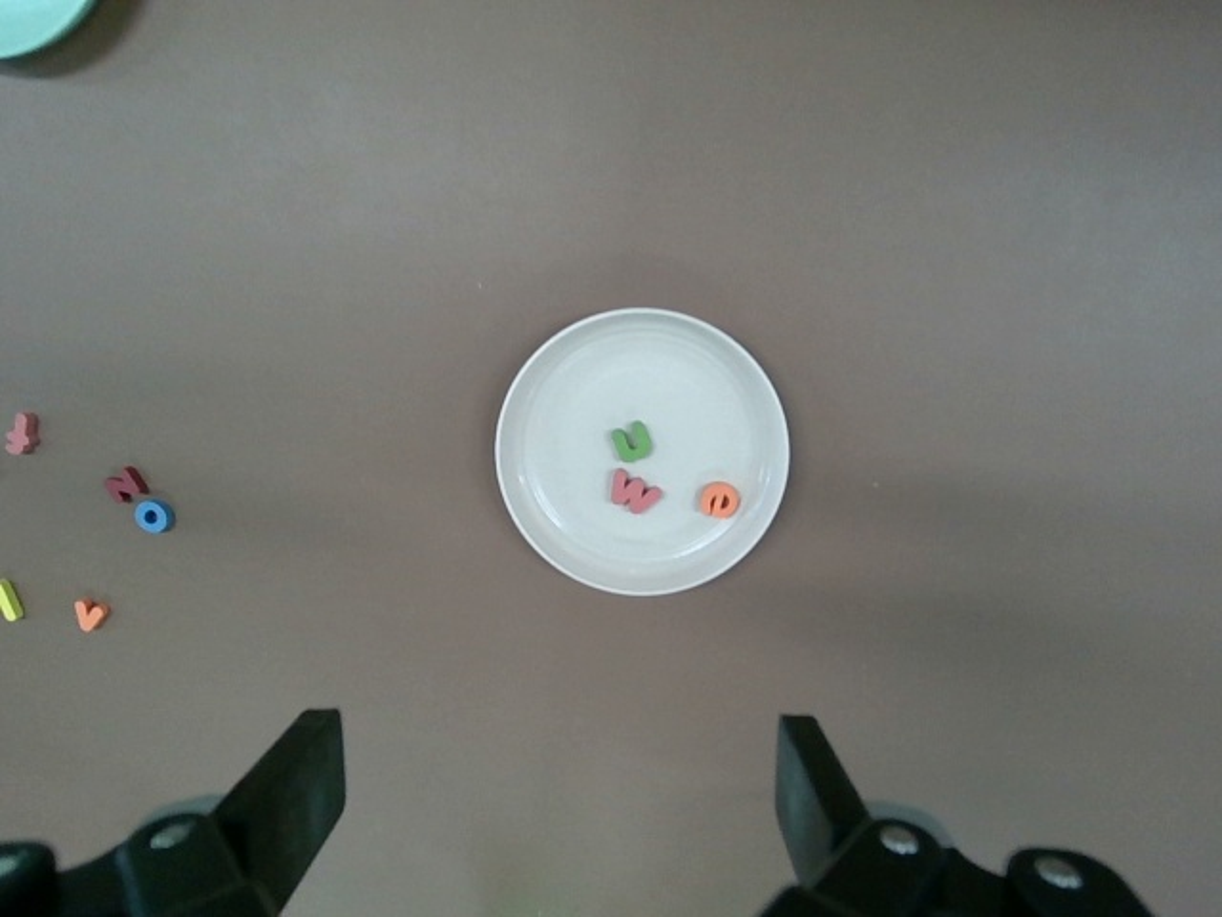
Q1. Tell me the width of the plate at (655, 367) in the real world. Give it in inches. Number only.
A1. 7.8

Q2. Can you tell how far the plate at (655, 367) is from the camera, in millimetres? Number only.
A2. 504

